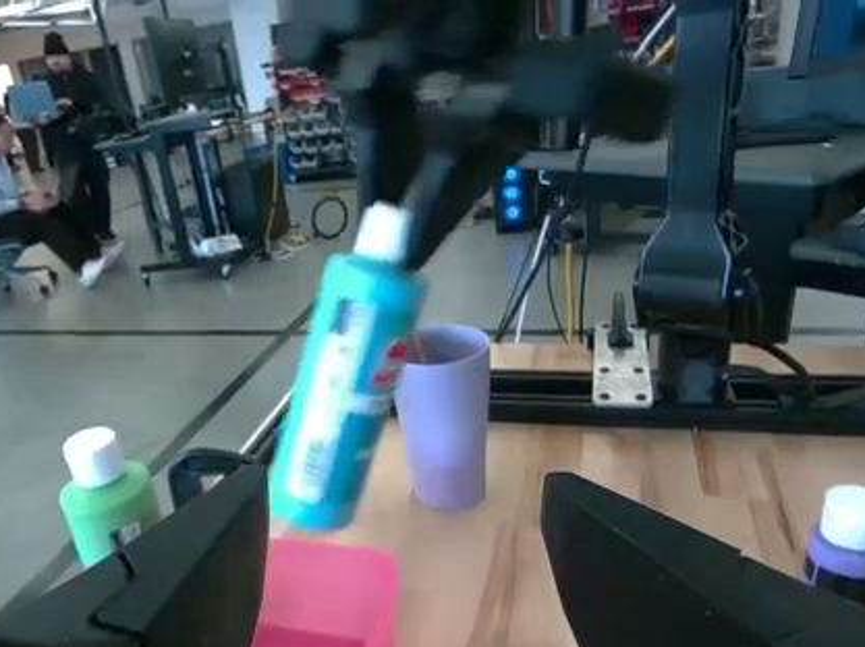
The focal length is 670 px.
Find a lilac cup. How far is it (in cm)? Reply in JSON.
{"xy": [444, 415], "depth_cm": 48.8}
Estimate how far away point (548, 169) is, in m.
1.05
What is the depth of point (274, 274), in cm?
416.0
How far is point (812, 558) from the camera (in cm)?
34.8
